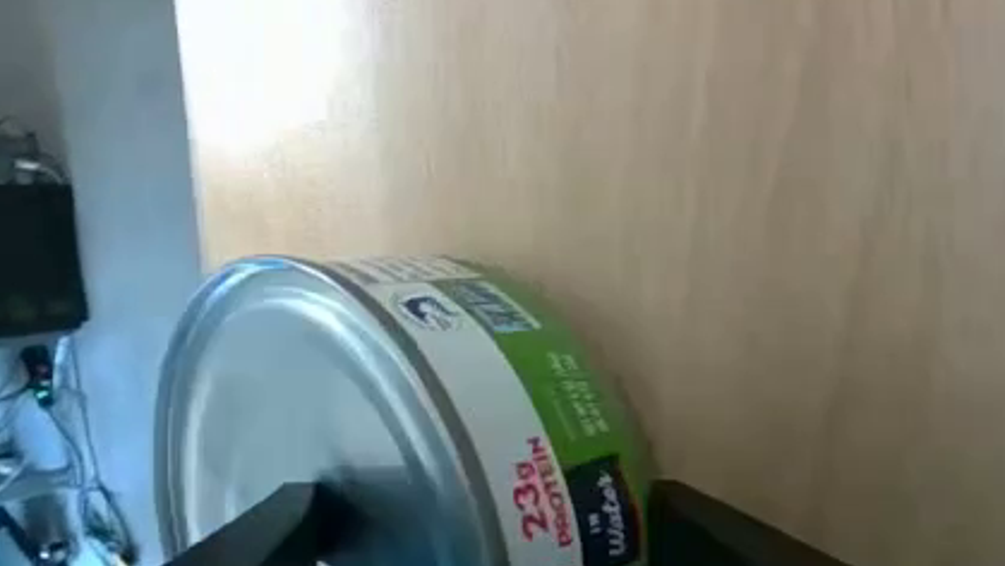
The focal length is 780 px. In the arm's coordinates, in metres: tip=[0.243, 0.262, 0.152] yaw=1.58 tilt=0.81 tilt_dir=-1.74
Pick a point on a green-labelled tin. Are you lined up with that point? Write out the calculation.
Green-labelled tin: at (442, 524)
Where the gripper would land if lowered straight down: (494, 521)
Error right in the picture ≈ 0.008 m (measured in the arm's xy plane; from this camera angle, the point appears left of the landing spot)
Error up in the picture ≈ 0.007 m
Picture right, in the arm's axes = (cos(yaw), sin(yaw)) = (cos(1.58), sin(1.58)) = (-0.009, 1.000)
Picture up, in the arm's axes = (-sin(yaw), cos(yaw)) = (-1.000, -0.009)
Move = error right * picture right + error up * picture up = 0.008 * (-0.009, 1.000) + 0.007 * (-1.000, -0.009) = (-0.007, 0.008) m
Target = tip + move = (0.243, 0.262) + (-0.007, 0.008) = (0.236, 0.270) m
Distance to move = sqrt((-0.007)^2 + 0.008^2) = 0.011 m
Lined up (within 0.02 m)? 0.011 < 0.02, so yes
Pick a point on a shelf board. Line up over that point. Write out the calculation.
Shelf board: at (850, 233)
Where the gripper would land if lowered straight down: (494, 521)
Error right in the picture ≈ 0.037 m
Error up in the picture ≈ 0.040 m
Picture right, in the arm's axes = (cos(yaw), sin(yaw)) = (cos(1.58), sin(1.58)) = (-0.009, 1.000)
Picture up, in the arm's axes = (-sin(yaw), cos(yaw)) = (-1.000, -0.009)
Move = error right * picture right + error up * picture up = 0.037 * (-0.009, 1.000) + 0.040 * (-1.000, -0.009) = (-0.040, 0.037) m
Target = tip + move = (0.243, 0.262) + (-0.040, 0.037) = (0.203, 0.299) m
Distance to move = sqrt((-0.040)^2 + 0.037^2) = 0.054 m
Lined up before the move (within 0.02 m)? 0.054 >= 0.02, so no
